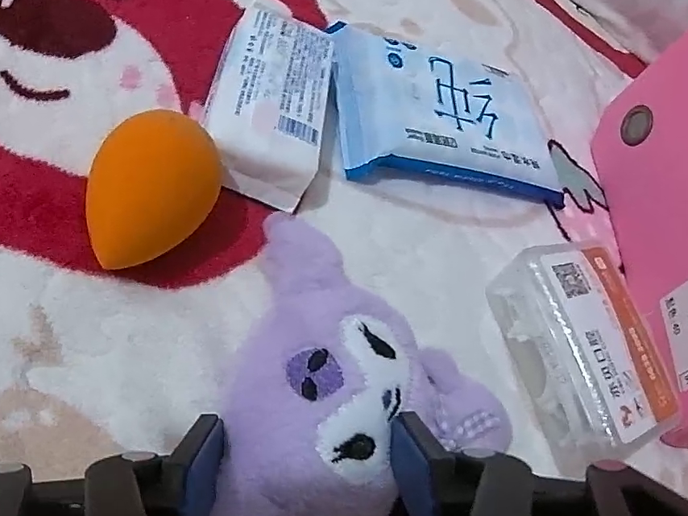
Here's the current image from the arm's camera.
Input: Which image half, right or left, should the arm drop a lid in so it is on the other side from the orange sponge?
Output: right
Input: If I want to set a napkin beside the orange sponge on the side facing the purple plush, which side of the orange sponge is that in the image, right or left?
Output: right
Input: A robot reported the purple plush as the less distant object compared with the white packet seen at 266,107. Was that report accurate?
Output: yes
